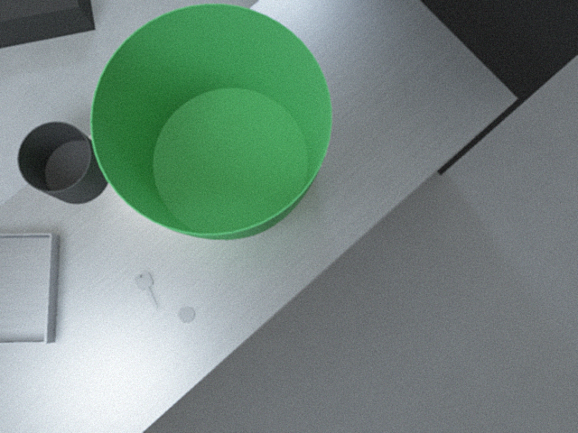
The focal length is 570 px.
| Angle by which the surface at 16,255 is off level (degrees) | 0 |
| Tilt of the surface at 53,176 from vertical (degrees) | 90 |
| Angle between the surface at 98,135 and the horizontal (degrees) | 88 |
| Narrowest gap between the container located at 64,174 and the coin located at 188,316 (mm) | 177 |
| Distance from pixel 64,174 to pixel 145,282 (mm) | 173 |
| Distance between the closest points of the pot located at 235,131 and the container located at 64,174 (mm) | 44 |
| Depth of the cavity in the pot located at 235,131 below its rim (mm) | 175 |
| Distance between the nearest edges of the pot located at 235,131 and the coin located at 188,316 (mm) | 89 |
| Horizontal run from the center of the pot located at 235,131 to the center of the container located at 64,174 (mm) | 194 |
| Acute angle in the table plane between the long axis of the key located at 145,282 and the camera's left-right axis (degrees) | 65 |
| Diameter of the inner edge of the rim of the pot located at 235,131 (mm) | 228 |
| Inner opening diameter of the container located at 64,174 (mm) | 81 |
